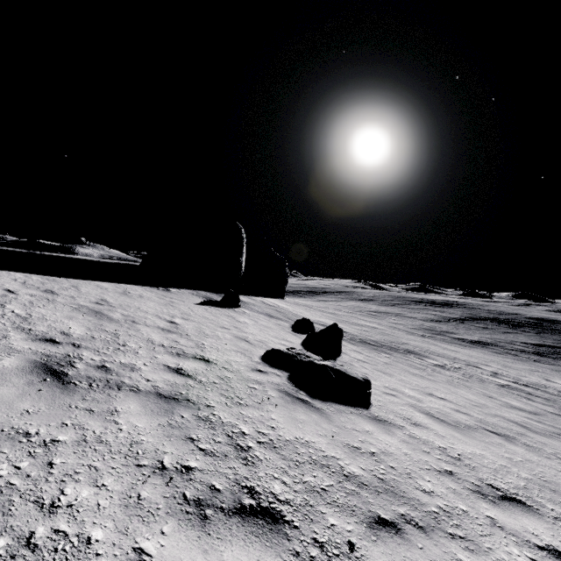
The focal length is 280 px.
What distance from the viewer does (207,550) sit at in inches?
85.0

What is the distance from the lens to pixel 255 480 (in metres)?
3.04

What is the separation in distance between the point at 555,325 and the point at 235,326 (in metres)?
55.4

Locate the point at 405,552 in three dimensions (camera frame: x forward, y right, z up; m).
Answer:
(2.66, 1.18, -2.58)

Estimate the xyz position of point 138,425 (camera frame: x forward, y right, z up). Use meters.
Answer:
(3.41, -1.73, -1.76)

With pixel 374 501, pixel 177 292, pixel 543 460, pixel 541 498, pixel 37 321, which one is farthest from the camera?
pixel 177 292

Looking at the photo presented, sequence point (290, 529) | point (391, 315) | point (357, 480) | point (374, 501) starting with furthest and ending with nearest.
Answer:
1. point (391, 315)
2. point (357, 480)
3. point (374, 501)
4. point (290, 529)

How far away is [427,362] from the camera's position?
58.1ft

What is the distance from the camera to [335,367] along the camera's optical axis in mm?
7453

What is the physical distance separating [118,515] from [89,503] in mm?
264

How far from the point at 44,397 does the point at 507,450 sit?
9.01m

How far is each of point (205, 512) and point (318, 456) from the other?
1.85 meters

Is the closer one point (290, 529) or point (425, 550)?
point (290, 529)

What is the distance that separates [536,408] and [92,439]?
54.3 ft

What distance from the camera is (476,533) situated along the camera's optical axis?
3.23 metres

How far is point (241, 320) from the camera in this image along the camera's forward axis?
13.3 metres

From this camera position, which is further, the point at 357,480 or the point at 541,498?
the point at 541,498

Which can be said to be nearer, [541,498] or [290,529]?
[290,529]

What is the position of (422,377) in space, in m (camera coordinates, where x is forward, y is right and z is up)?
(12.78, 6.49, -4.41)

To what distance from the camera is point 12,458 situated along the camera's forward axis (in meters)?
2.48

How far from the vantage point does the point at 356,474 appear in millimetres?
3676

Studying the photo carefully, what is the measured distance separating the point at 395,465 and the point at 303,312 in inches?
931

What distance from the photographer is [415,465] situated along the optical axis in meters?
4.43
